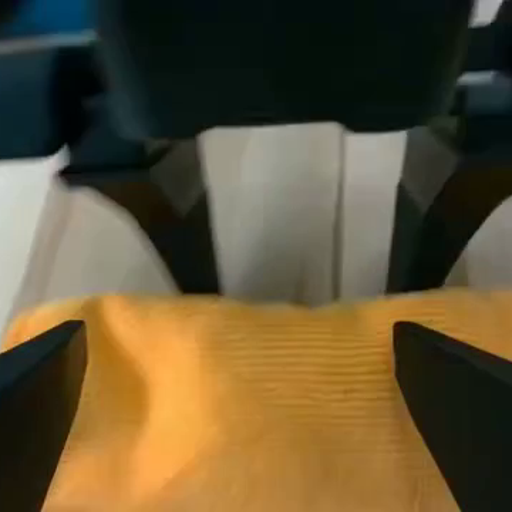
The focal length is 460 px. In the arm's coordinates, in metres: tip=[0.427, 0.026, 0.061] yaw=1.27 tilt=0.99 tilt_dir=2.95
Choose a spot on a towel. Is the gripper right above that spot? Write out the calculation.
Towel: at (243, 417)
Going straight down, the gripper lands at: (241, 341)
Offset right in the image ~ -0.001 m
Offset up in the image ~ -0.013 m
Image right, in the arm's axes = (cos(yaw), sin(yaw)) = (cos(1.27), sin(1.27)) = (0.296, 0.955)
Image up, in the arm's axes = (-sin(yaw), cos(yaw)) = (-0.955, 0.296)
Move = offset right * image right + offset up * image up = -0.001 * (0.296, 0.955) + (-0.013) * (-0.955, 0.296) = (0.012, -0.005) m
Target = tip + move = (0.427, 0.026) + (0.012, -0.005) = (0.439, 0.021) m
Length of the move = sqrt(0.012**2 + (-0.005)**2) = 0.013 m
Lined up (within 0.02 m)? 0.013 < 0.02, so yes
